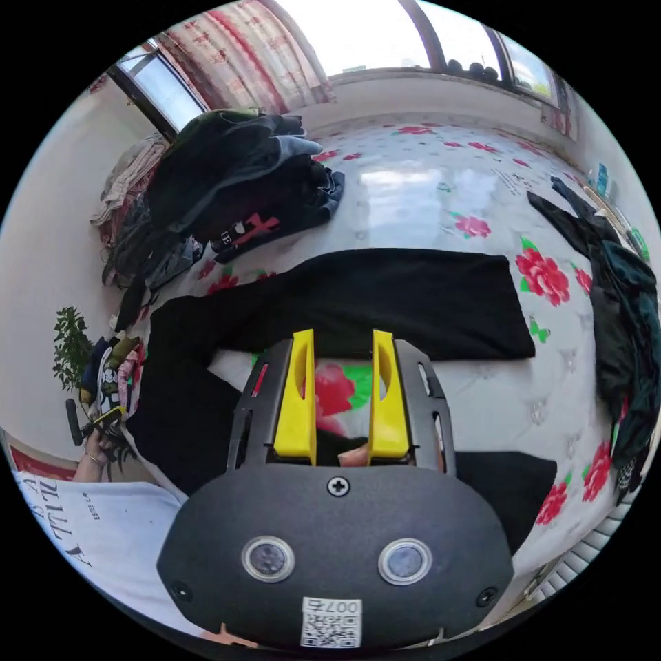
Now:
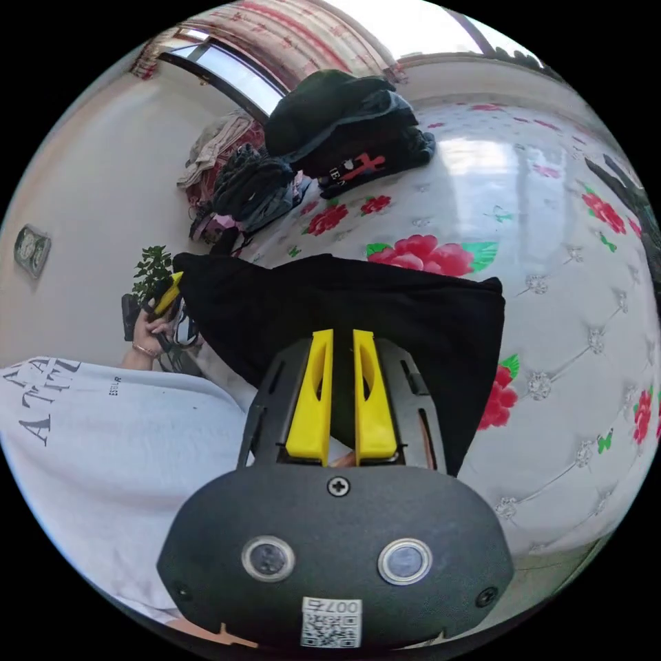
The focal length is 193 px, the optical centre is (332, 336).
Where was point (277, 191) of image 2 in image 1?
[176, 248]
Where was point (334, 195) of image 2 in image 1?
[229, 259]
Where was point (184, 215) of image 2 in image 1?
[96, 258]
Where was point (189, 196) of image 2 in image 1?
[101, 235]
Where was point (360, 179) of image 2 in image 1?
[254, 242]
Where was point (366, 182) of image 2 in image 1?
[261, 245]
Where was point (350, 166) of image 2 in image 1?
[241, 230]
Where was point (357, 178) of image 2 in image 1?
[251, 241]
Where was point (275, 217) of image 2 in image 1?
[177, 273]
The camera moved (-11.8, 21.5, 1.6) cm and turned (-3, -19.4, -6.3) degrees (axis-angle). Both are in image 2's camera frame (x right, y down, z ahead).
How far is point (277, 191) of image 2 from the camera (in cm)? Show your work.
Match in image 1: (176, 248)
Lens distortion: too large to triangulate
Depth by eye ≈ 74.7 cm
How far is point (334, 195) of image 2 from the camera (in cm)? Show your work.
Match in image 1: (229, 259)
Lens distortion: too large to triangulate
Depth by eye ≈ 62.8 cm
